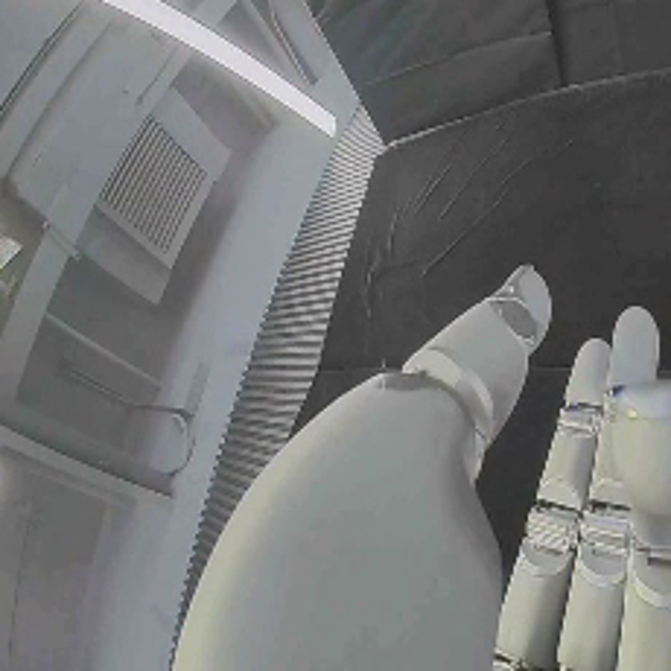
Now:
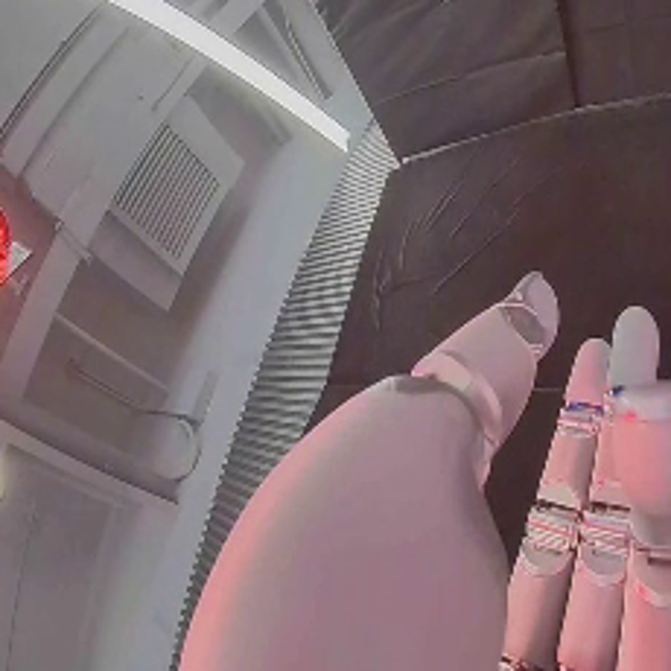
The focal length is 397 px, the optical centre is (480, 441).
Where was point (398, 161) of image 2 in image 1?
[385, 145]
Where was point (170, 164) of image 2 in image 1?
[156, 157]
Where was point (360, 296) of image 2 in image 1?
[349, 281]
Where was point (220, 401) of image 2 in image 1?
[212, 392]
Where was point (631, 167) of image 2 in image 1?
[619, 145]
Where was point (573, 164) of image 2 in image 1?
[560, 143]
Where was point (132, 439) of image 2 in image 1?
[126, 435]
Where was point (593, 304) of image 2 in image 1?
[584, 285]
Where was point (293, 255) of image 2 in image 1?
[282, 243]
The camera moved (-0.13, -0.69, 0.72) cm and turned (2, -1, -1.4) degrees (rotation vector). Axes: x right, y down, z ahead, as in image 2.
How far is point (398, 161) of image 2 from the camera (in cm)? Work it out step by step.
Same point in image 1: (385, 145)
Lens distortion: too large to triangulate
Depth ≈ 135.6 cm
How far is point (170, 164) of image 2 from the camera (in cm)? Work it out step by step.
Same point in image 1: (156, 157)
Lens distortion: too large to triangulate
Depth ≈ 126.2 cm
